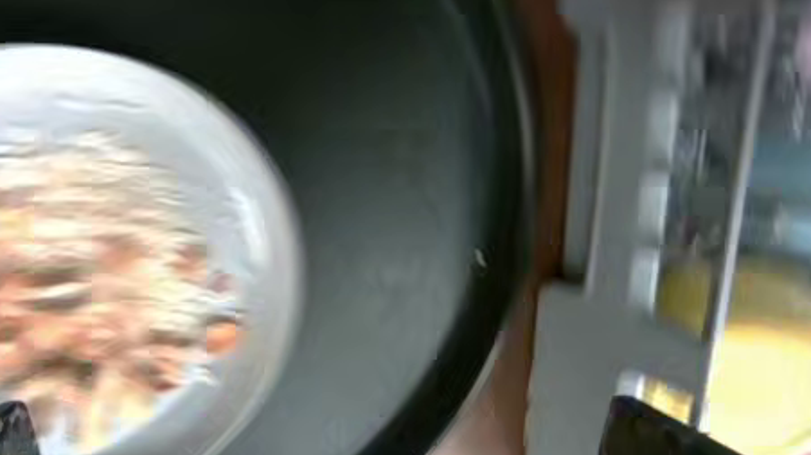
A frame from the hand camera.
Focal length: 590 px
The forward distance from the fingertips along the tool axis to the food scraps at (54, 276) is 11.6 cm.
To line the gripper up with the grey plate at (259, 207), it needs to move 2.8 cm left.
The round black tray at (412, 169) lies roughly 21.5 cm from the fingertips.
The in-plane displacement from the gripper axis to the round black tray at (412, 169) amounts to 4.5 cm right and 3.4 cm down.
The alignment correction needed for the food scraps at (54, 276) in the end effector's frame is 10.0 cm left and 4.1 cm down.
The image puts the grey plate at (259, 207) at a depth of 25.7 cm.
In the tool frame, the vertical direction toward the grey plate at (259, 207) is down.
